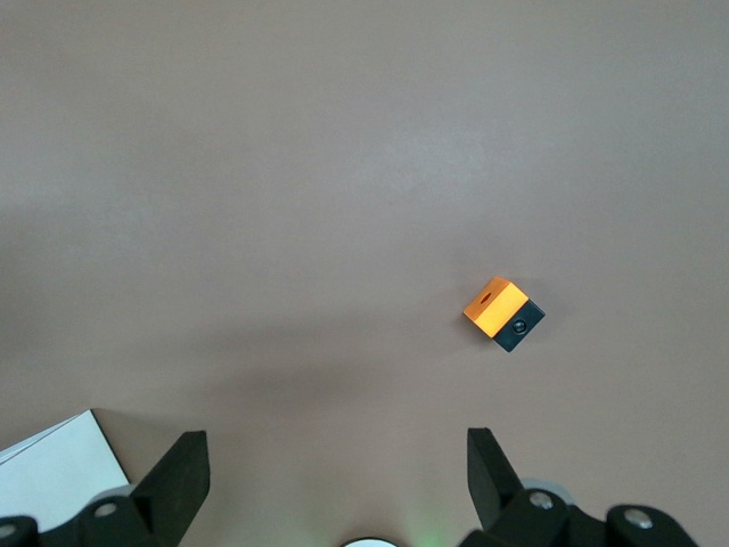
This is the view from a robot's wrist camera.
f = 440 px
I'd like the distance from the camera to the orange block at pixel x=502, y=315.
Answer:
It's 0.569 m away.
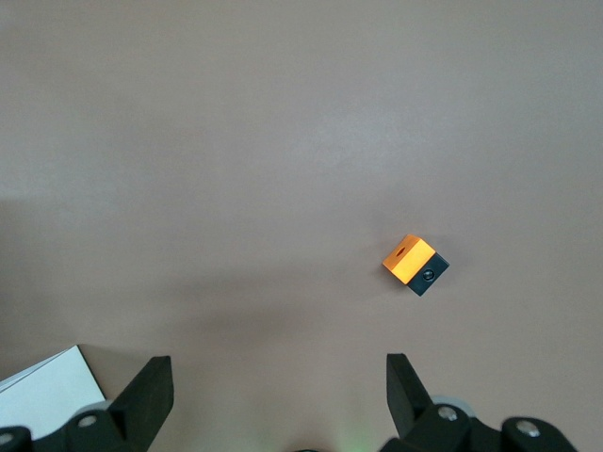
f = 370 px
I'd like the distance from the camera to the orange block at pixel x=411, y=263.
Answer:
It's 0.574 m away.
